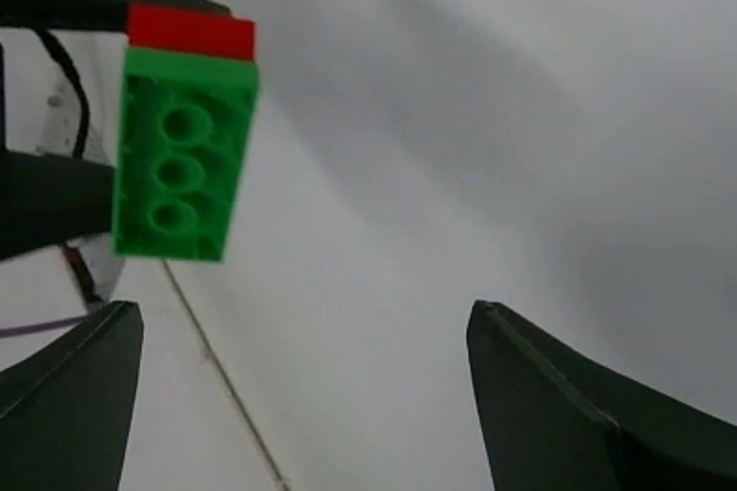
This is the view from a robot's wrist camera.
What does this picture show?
A green toy brick with a red piece attached is held up on the left by a dark gripper, against a plain whitish background, with two dark gripper fingers at the bottom.

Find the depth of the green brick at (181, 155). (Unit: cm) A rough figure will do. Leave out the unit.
19

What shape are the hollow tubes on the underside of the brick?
Round

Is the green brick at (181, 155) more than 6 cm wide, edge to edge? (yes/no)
No.

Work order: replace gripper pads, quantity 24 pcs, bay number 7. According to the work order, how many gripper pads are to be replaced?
The work order lists 24 pcs.

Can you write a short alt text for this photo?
Toy building bricks held by a dark gripper in front of a pale surface.

